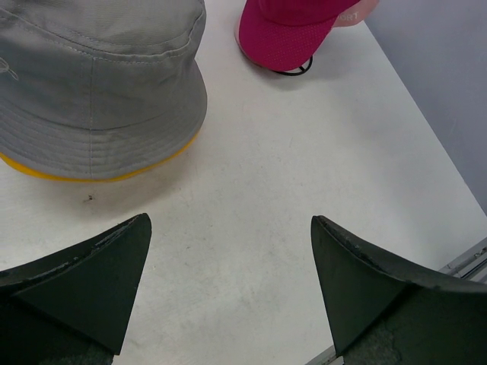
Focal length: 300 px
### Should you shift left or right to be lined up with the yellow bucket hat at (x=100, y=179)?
Left.

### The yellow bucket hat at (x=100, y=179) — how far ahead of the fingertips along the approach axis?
Approximately 0.094 m.

